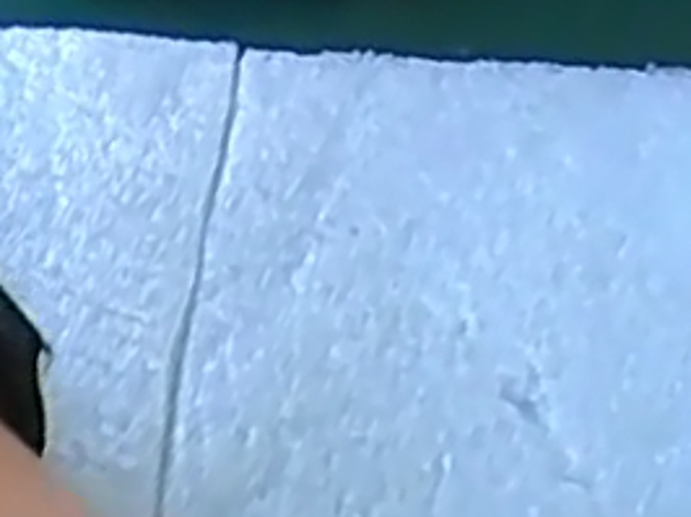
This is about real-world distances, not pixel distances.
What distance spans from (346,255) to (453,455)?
42 millimetres

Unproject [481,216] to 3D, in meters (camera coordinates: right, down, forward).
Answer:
(0.024, -0.007, 0.256)

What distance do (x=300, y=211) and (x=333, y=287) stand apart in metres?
0.016

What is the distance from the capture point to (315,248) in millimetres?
249

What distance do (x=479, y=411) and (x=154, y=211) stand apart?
0.210ft

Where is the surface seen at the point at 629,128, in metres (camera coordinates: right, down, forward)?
(0.053, -0.024, 0.274)

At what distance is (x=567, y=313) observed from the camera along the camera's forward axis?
0.243 metres

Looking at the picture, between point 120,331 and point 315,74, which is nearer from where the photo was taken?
point 120,331

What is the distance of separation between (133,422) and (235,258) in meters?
0.037

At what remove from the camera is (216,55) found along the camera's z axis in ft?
0.907

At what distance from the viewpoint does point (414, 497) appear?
0.721ft

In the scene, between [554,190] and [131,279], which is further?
[554,190]

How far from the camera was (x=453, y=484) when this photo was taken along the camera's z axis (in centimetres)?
22.3

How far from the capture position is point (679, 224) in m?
0.256

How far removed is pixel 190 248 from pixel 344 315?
0.092ft

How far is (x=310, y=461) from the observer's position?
0.724 ft

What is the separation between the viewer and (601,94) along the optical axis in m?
0.280

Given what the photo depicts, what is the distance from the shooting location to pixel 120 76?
26.9 centimetres

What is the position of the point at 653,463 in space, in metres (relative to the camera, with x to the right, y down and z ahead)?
(0.047, 0.032, 0.229)

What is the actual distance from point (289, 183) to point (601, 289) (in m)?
0.056

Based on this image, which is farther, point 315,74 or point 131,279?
point 315,74
